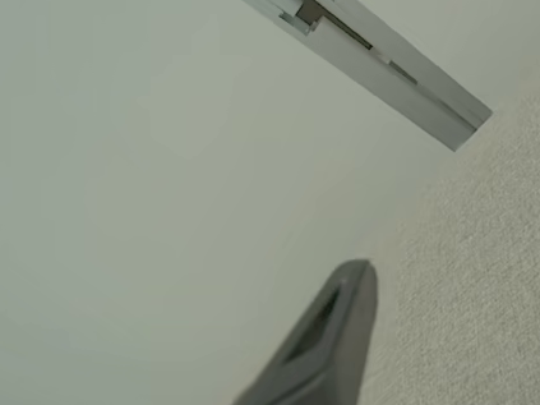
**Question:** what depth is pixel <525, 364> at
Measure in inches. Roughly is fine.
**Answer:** Maybe 9 inches.

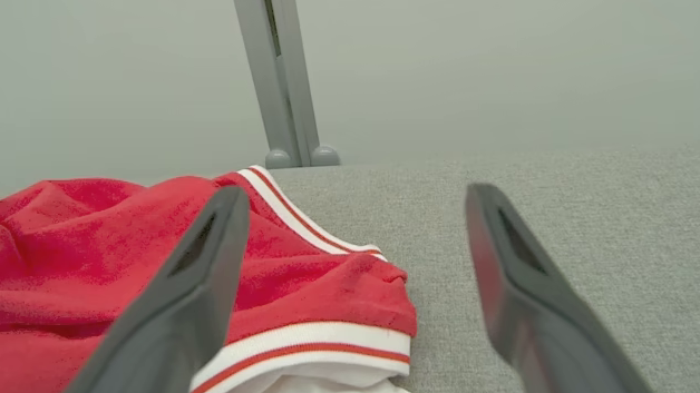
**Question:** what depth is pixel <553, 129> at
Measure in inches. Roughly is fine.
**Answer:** Maybe 29 inches.

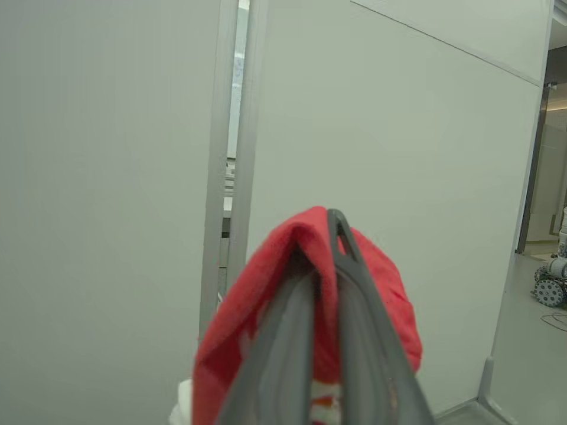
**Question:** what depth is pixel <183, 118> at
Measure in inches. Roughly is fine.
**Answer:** Maybe 21 inches.

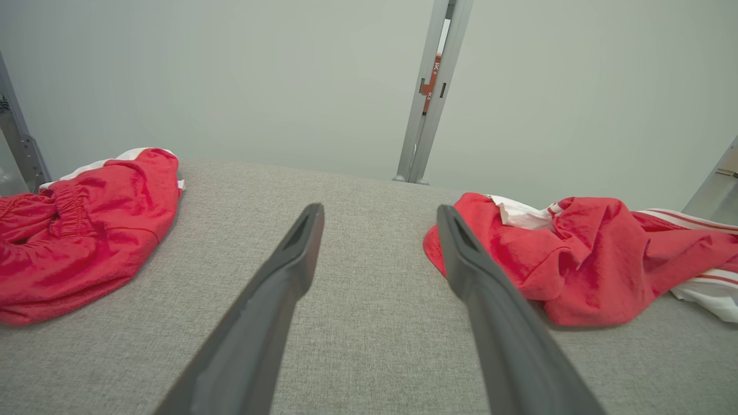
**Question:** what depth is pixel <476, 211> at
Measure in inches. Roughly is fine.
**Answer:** Maybe 13 inches.

